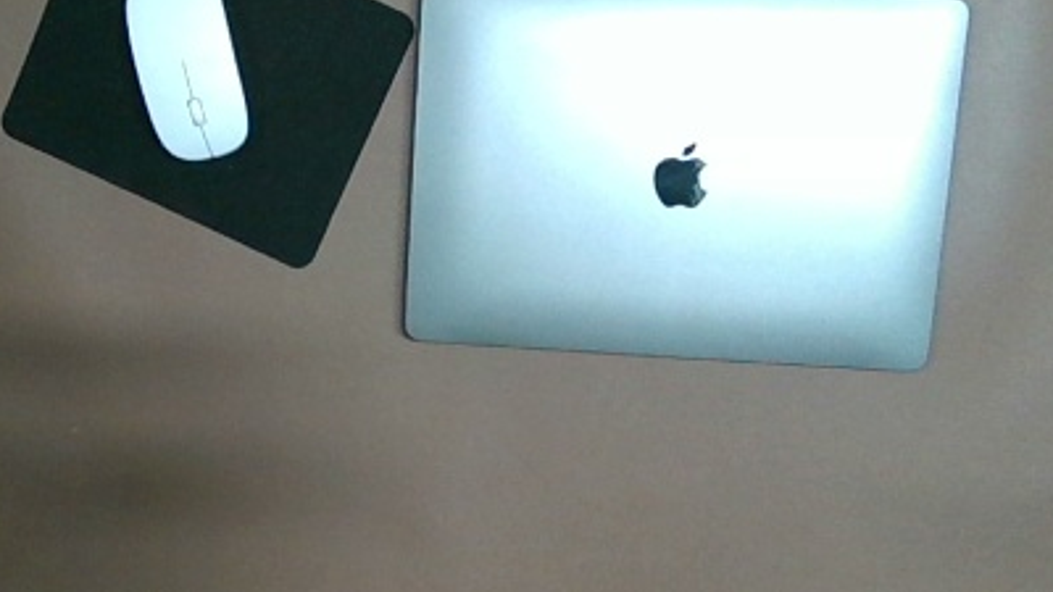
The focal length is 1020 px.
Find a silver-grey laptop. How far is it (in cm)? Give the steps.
Position in the image: (662, 169)
Opposite edges: (414, 153), (945, 185)
Size in the image = sqrt((945 - 414)^2 + (185 - 153)^2) = 532 px
True size: about 29.9 cm
Depth = focal length * true size / size in the image = 1020 * 29.9 / 532 = 57.3 cm
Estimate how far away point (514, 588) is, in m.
0.623
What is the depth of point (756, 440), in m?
0.600
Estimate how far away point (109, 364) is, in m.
0.626
